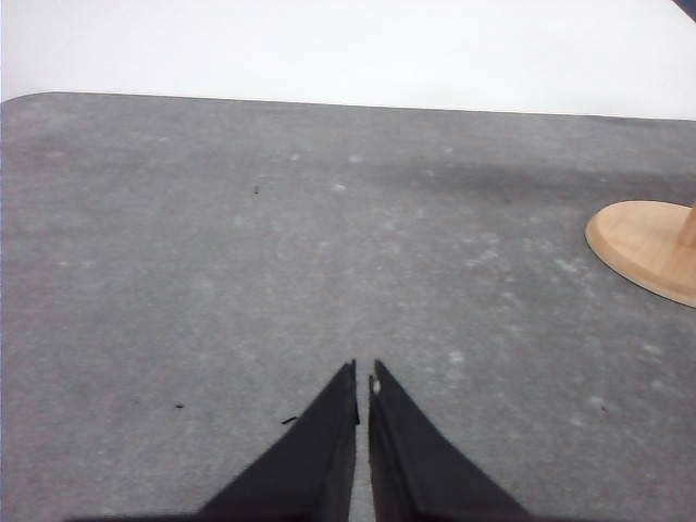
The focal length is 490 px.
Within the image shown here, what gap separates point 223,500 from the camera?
2.82 inches

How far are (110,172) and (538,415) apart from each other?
16.82 inches

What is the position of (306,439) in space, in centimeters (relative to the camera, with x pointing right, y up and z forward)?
(-1.0, -3.2, 8.8)

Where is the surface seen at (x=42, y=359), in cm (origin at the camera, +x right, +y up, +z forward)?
(-17.4, -5.4, 27.1)

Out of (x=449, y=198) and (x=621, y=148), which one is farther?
(x=621, y=148)

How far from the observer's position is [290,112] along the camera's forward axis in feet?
2.142

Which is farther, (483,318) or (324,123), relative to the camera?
(324,123)

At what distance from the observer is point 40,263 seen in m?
0.343

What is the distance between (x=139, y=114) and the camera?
2.005 ft

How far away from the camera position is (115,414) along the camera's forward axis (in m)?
0.243

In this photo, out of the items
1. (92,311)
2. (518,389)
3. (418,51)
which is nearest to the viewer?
(518,389)

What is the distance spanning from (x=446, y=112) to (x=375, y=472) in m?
0.649

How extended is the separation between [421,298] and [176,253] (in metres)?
0.181

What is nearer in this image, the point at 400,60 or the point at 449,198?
the point at 449,198

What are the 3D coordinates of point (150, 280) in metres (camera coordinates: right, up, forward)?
(-0.143, -0.013, 0.335)

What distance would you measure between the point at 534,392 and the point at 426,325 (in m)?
0.074

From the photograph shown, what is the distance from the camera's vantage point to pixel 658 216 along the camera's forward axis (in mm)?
431

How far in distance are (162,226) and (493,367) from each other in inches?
10.74

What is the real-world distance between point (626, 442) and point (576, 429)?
0.94 inches

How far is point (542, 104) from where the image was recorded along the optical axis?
707 mm

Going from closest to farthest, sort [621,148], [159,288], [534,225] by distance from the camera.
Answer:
[159,288] → [534,225] → [621,148]

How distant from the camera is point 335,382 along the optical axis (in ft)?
0.376

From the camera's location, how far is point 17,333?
286 millimetres
